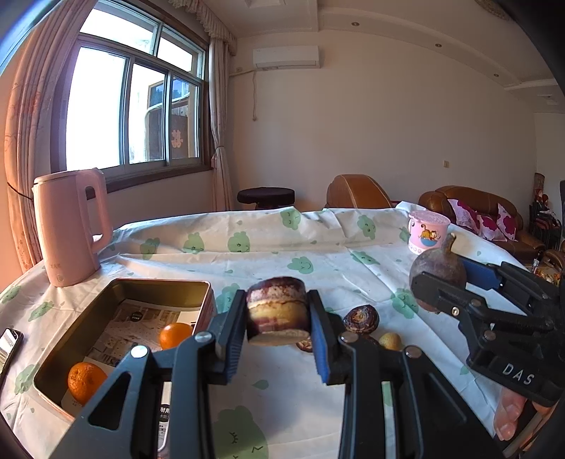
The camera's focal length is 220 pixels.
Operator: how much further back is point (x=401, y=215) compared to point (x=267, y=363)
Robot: 316 mm
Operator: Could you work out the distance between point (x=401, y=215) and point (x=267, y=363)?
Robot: 499 mm
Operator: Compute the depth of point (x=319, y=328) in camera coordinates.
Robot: 84 mm
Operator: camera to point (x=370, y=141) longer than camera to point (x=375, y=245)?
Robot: yes
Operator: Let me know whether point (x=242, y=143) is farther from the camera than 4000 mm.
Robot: no
